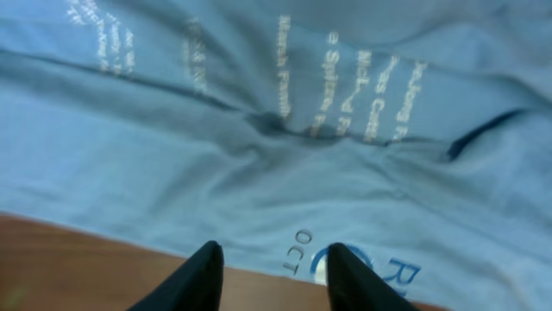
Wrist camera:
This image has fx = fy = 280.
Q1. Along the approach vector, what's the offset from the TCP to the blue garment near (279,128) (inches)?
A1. 4.8

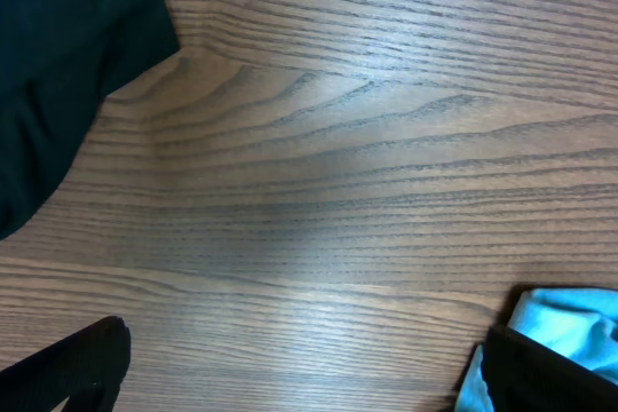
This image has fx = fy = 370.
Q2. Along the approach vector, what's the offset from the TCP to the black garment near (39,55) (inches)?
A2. 3.9

